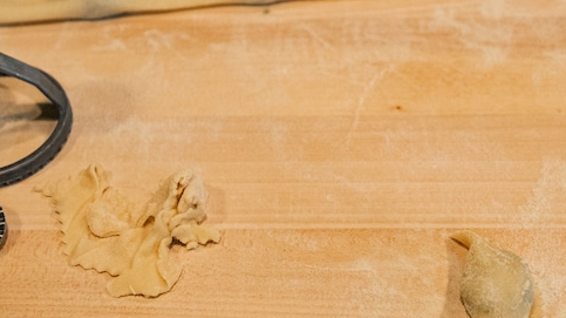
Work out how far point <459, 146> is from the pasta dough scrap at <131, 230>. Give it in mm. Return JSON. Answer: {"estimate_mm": 159}
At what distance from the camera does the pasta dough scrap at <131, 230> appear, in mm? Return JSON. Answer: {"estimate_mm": 566}
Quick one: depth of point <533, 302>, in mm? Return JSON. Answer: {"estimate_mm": 546}
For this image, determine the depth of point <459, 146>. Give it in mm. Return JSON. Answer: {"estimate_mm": 604}
